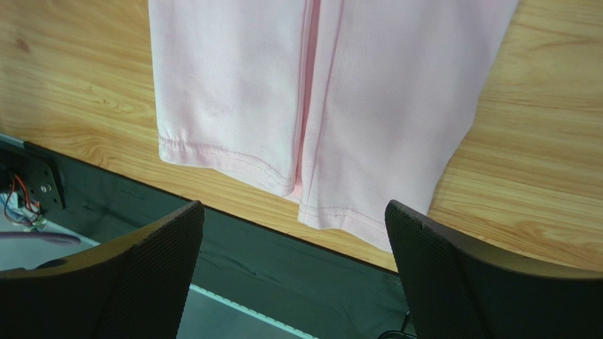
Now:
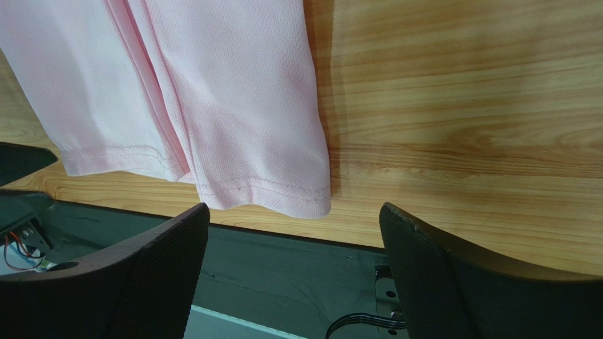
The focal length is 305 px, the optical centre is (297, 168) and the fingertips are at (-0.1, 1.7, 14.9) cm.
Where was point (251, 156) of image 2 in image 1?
[358, 194]
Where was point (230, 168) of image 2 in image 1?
[336, 198]
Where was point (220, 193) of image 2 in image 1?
[321, 216]
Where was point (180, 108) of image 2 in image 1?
[317, 144]
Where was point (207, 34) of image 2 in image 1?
[376, 102]
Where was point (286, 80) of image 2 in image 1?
[426, 150]
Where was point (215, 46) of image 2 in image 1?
[375, 113]
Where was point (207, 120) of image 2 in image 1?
[333, 158]
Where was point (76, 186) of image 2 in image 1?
[135, 162]
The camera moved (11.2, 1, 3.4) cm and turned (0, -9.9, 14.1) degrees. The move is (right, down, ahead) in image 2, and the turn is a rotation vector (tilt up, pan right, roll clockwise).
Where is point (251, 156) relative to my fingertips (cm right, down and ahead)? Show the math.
Same point in image 1: (358, 194)
Lens distortion: small
Corrected for the turn = (358, 194) rotated by (0, 9.9, -14.1) degrees = (420, 172)
Parallax in x = 420 − 251 = 169 px
Pixels from centre = 420 − 297 = 123 px
Depth = (focal length × move right − pixels from centre × move ahead) ÷ parallax = (305 × 11.2 − 123 × 3.4) ÷ 169 = (3416 − 418.2) ÷ 169 = 2997.8 ÷ 169 = 17.7 cm
Right of the camera = (x − centre x) × depth ÷ focal length = (251 − 297) × 17.7 ÷ 305 = -2.7 cm
Down from the camera = (y − centre y) × depth ÷ focal length = (156 − 168) × 17.7 ÷ 305 = -0.7 cm
From the fingertips = (right, down, depth) − fingertips = (-2.7, -0.7, 17.7) − (-0.1, 1.7, 14.9) = (-2.6, -2.4, 2.8) cm
Between the fingers? no
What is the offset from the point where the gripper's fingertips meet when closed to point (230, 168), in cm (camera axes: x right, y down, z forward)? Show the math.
Same point in image 1: (336, 198)
Lens distortion: small
Corrected for the turn = (336, 198) rotated by (0, 9.9, -14.1) degrees = (397, 182)
Parallax in x = 397 − 230 = 167 px
Pixels from centre = 397 − 297 = 100 px
Depth = (focal length × move right − pixels from centre × move ahead) ÷ parallax = (305 × 11.2 − 100 × 3.4) ÷ 167 = (3416 − 340) ÷ 167 = 3076 ÷ 167 = 18.4 cm
Right of the camera = (x − centre x) × depth ÷ focal length = (230 − 297) × 18.4 ÷ 305 = -4.0 cm
Down from the camera = (y − centre y) × depth ÷ focal length = (168 − 168) × 18.4 ÷ 305 = 0.0 cm
From the fingertips = (right, down, depth) − fingertips = (-4.0, 0.0, 18.4) − (-0.1, 1.7, 14.9) = (-3.9, -1.7, 3.5) cm
Between the fingers? no
